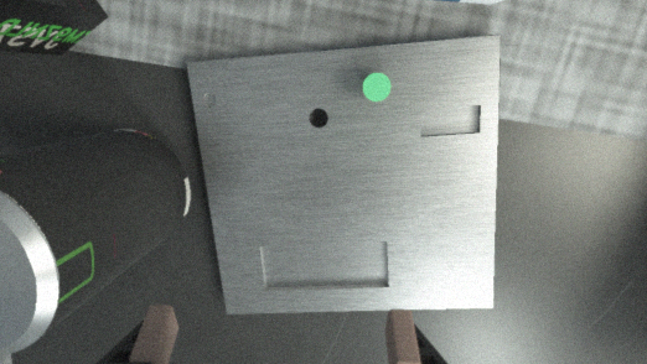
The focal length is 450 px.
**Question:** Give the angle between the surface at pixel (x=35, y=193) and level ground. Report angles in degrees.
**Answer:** 90°.

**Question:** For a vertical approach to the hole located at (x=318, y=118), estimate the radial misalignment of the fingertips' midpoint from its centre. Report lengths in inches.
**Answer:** 1.9 inches.

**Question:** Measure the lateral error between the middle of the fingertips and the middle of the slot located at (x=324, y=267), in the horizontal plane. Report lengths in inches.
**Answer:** 1.3 inches.

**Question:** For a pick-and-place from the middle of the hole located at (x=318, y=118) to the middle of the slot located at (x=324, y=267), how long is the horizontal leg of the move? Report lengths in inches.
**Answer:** 3.2 inches.

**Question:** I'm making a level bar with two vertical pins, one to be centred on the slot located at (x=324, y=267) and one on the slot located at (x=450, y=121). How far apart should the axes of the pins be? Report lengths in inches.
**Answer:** 4.0 inches.

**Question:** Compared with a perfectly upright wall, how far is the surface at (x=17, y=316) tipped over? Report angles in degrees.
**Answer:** 90°.

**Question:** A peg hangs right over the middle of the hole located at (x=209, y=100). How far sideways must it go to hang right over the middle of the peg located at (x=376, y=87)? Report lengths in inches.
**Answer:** 3.3 inches.

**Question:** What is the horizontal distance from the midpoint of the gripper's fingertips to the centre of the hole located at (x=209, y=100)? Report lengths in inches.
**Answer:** 3.1 inches.

